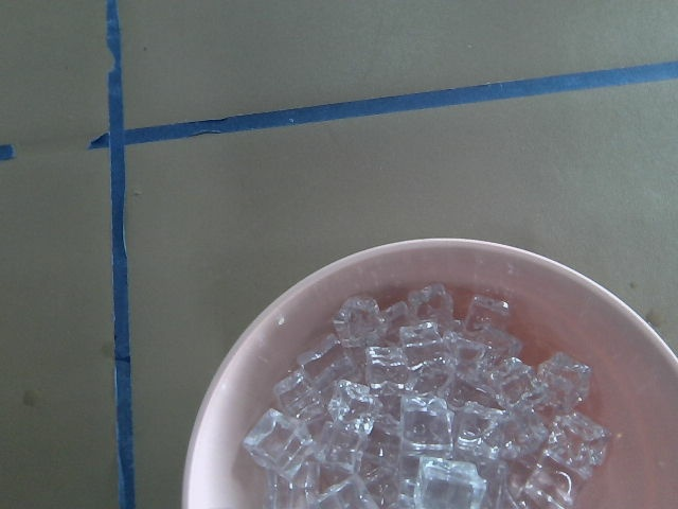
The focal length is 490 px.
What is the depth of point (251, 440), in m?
0.23
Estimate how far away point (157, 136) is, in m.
0.32
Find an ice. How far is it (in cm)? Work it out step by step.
Position in the image: (448, 483)
Edges: (417, 483), (485, 483)
Apparent size = 485 − 417 = 68 px
Real size ≈ 2.9 cm
Distance from the camera = focal length × real size ÷ apparent size = 490 × 2.9 ÷ 68 = 20.9 cm
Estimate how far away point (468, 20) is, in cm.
30.3
